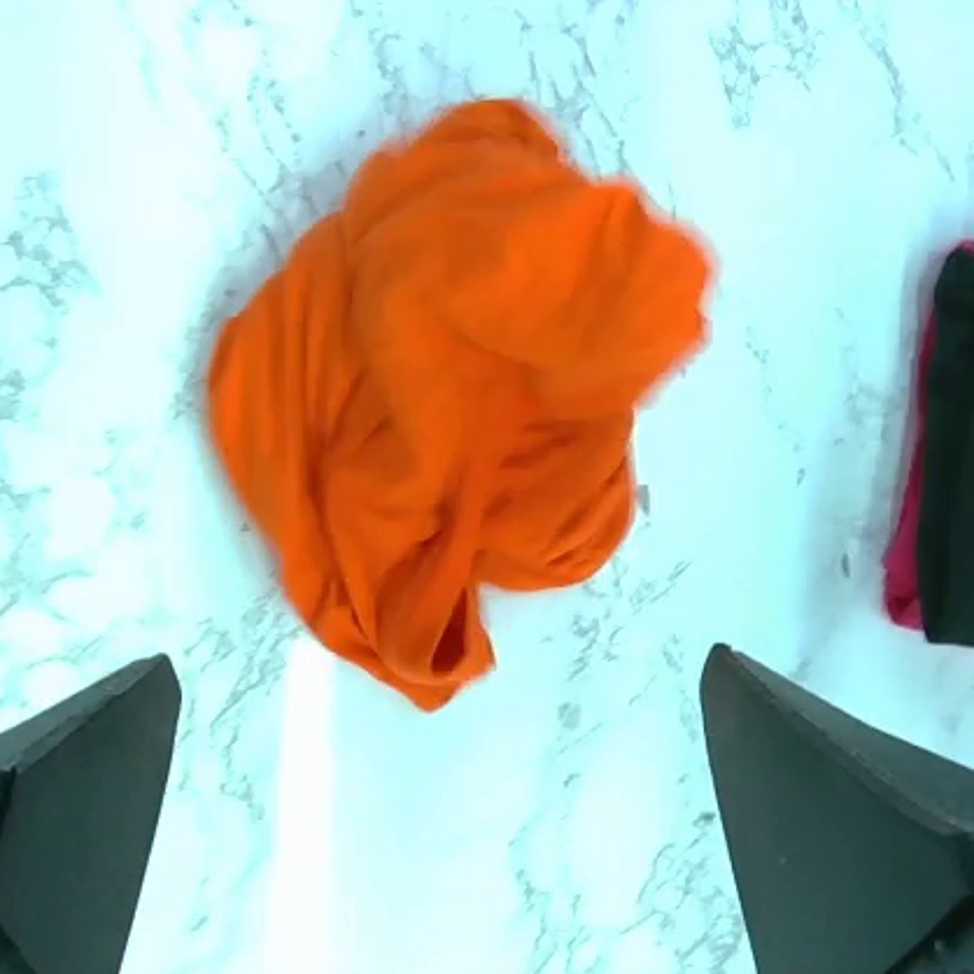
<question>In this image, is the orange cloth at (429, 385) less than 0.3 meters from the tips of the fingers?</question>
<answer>yes</answer>
